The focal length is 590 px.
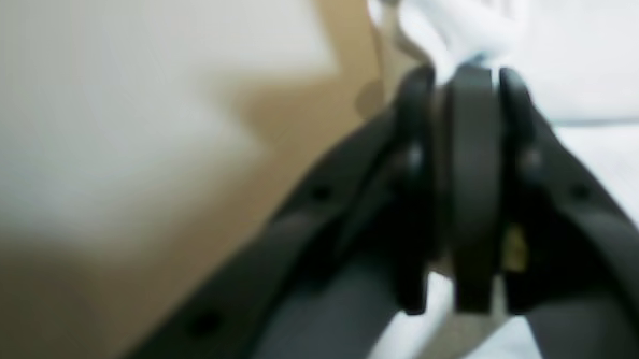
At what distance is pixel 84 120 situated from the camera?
0.223 metres

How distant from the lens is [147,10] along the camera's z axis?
0.203m

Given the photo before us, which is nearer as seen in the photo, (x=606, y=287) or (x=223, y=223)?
(x=606, y=287)

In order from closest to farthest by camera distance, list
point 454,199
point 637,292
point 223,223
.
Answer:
1. point 637,292
2. point 454,199
3. point 223,223

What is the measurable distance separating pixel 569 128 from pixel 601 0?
3.4cm

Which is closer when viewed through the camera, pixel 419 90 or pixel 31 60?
pixel 419 90

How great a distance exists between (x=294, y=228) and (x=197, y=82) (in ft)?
0.432

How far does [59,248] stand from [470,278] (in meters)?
0.184

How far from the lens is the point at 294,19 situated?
0.606 feet

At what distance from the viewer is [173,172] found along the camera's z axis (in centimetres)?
21.6

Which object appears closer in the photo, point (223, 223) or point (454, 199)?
point (454, 199)

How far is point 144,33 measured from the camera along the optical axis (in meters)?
0.206

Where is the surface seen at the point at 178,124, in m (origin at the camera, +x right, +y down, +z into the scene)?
(-0.045, -0.019, 0.210)

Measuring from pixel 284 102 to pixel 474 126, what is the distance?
10.2 cm

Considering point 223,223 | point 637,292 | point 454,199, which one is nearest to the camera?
point 637,292

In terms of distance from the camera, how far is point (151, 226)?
22.4 centimetres

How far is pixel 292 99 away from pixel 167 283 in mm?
83

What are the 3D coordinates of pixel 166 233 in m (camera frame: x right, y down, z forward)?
(-0.051, 0.018, 0.223)

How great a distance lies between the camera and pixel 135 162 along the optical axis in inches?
8.68

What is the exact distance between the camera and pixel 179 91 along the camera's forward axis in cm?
20.7

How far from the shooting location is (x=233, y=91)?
199 millimetres

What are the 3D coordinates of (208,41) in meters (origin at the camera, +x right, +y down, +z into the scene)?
(-0.034, -0.045, 0.198)

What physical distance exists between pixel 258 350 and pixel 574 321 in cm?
4.4
